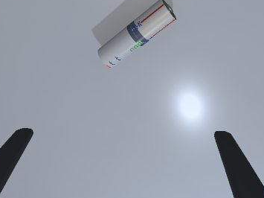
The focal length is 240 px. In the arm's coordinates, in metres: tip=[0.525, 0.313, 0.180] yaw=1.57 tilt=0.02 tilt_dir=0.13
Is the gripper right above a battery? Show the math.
Battery: pixel (137, 33)
Where the gripper would land: (133, 43)
Offset right in the picture ≈ 0.003 m
Offset up in the picture ≈ 0.008 m
Picture right, in the arm's axes = (cos(yaw), sin(yaw)) = (cos(1.57), sin(1.57)) = (0.001, 1.000)
Picture up, in the arm's axes = (-sin(yaw), cos(yaw)) = (-1.000, 0.001)
Move = offset right · picture right + offset up · picture up = 0.003 · (0.001, 1.000) + 0.008 · (-1.000, 0.001) = (-0.008, 0.003) m
New position = tip + move = (0.525, 0.313) + (-0.008, 0.003) = (0.517, 0.316) m
Distance to move = √((-0.008)² + 0.003²) = 0.009 m
Lined up (within 0.02 m)? 0.009 < 0.02, so yes
